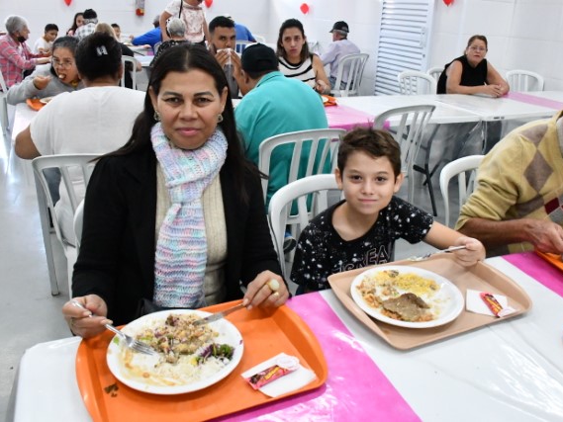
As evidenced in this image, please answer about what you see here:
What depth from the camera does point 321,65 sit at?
4315 mm

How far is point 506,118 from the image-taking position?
3.40 meters

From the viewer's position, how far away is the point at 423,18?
5413mm

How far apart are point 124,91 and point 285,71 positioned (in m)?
2.16

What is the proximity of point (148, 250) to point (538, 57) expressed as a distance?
470cm

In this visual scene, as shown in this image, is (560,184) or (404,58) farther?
(404,58)

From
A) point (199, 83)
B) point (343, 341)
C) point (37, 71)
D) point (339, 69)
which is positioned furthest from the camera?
point (339, 69)

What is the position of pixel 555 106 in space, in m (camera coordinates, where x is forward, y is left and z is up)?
(3.81, -2.19, 0.84)

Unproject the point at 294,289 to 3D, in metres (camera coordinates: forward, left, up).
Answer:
(2.56, -0.07, -0.42)

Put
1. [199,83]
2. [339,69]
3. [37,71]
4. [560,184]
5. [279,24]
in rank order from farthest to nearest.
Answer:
1. [279,24]
2. [339,69]
3. [37,71]
4. [560,184]
5. [199,83]

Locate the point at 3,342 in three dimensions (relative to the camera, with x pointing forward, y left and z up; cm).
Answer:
(220, 128, -60)

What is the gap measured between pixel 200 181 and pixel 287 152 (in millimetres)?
1100

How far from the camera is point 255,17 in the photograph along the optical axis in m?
9.17

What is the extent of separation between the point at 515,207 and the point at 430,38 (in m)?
4.27

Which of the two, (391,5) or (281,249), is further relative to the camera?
(391,5)

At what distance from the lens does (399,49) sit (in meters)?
5.95

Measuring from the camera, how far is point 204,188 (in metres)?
1.35

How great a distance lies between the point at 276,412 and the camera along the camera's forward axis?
837mm

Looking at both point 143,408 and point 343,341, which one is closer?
point 143,408

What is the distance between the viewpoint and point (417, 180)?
14.1 ft

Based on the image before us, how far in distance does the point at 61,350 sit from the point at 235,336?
35cm

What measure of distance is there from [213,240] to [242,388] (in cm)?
56

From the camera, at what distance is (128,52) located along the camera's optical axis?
4.75 m
